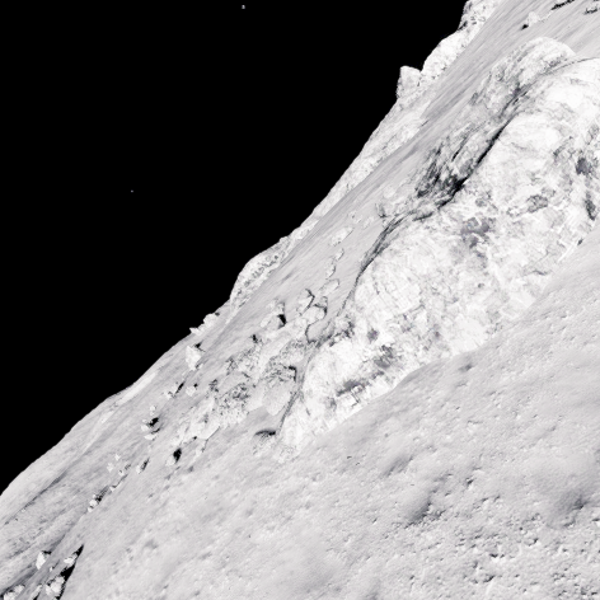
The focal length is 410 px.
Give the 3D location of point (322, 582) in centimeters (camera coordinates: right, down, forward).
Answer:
(38, 456, 663)

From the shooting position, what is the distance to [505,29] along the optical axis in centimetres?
2205

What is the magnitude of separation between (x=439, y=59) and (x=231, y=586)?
32567 mm

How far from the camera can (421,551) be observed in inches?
227

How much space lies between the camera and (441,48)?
28.3m

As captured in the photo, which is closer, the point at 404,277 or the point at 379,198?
the point at 404,277

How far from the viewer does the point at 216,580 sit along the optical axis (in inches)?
338

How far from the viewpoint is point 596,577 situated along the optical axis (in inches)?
163

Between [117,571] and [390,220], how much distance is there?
1349cm

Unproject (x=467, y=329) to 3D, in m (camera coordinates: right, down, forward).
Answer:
(3.37, 0.60, 7.96)

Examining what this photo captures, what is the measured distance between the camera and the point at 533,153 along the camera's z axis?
7705 millimetres

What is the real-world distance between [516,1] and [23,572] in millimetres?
76349

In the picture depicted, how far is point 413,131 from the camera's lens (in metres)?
20.4

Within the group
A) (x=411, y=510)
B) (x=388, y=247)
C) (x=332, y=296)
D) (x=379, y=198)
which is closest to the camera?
(x=411, y=510)

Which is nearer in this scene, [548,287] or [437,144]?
[548,287]

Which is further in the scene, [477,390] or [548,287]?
[548,287]

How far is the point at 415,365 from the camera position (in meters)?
8.70

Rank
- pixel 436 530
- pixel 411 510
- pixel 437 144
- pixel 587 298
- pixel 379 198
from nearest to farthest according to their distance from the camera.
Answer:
pixel 436 530
pixel 411 510
pixel 587 298
pixel 437 144
pixel 379 198

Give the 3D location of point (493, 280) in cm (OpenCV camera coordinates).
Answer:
(392, -40, 793)

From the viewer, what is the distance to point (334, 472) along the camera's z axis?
8316 mm

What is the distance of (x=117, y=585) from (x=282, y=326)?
861 centimetres

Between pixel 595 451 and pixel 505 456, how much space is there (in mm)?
1200

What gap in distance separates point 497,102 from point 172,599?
53.9ft
